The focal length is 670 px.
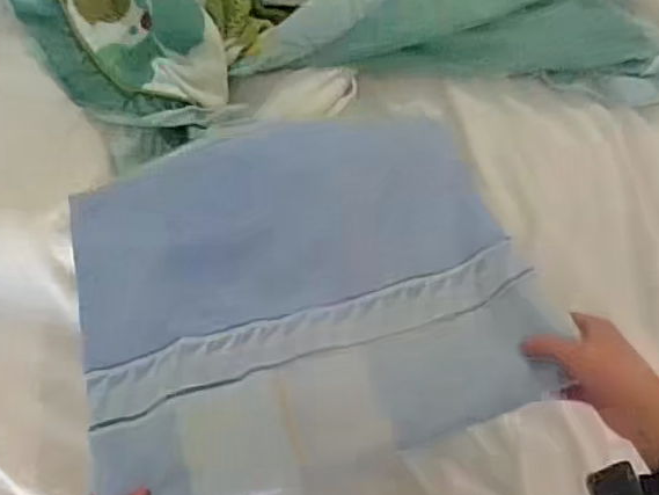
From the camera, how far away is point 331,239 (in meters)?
0.63

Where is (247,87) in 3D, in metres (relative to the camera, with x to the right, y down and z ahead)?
(-0.086, -0.169, 0.699)

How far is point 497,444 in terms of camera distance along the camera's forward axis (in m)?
0.66

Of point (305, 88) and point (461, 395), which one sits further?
point (305, 88)

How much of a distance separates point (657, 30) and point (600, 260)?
245 mm

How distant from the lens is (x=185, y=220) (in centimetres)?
59.7

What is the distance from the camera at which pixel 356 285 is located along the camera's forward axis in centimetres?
62.3

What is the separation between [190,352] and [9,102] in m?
0.34

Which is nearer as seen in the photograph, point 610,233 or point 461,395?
point 461,395

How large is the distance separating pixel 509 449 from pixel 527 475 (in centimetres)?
3.0

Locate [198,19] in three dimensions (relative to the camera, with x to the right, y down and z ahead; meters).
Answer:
(-0.136, -0.239, 0.687)

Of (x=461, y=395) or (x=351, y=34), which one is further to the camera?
(x=351, y=34)

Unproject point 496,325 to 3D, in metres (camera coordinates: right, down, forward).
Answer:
(0.139, 0.064, 0.567)

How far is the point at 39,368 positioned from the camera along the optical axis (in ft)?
2.18

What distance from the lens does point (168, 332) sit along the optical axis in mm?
581

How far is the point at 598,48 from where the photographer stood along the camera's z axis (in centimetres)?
69.3

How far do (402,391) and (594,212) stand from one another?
11.73 inches

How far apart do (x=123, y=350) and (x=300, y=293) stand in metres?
0.16

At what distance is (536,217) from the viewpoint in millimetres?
686

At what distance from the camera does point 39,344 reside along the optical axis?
2.185 feet

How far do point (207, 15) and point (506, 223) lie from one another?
378 millimetres
